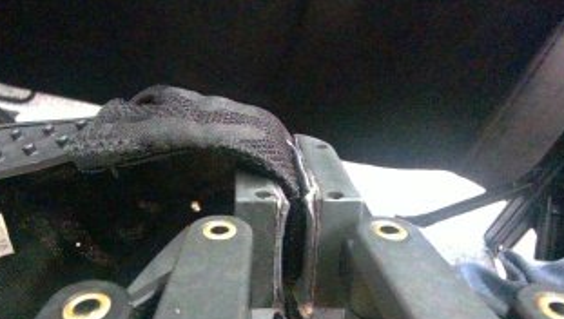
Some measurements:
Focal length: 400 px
Question: The spot at pixel [457, 194] vs the spot at pixel [185, 15], which is nearer the lens? Answer in a sentence.
Answer: Comparing the spot at pixel [457, 194] with the spot at pixel [185, 15], the nearer to the camera is the spot at pixel [185, 15].

Question: If I'm looking through this camera, how far away is the spot at pixel [15, 106]? Answer in a sentence.
Answer: The picture puts the spot at pixel [15, 106] at a depth of 1.38 m.

Question: Camera distance of the spot at pixel [534, 4]? Answer in a sentence.
Answer: The z-distance from the camera to the spot at pixel [534, 4] is 1.13 m.

Question: What's the distance to the spot at pixel [171, 31] from the camera position? Answer in a sentence.
Answer: The distance between the camera and the spot at pixel [171, 31] comes out to 1.21 m.

Question: How far is the spot at pixel [515, 151] from where the picture was taken? Answer in a sentence.
Answer: In camera coordinates, the spot at pixel [515, 151] has a depth of 1.39 m.

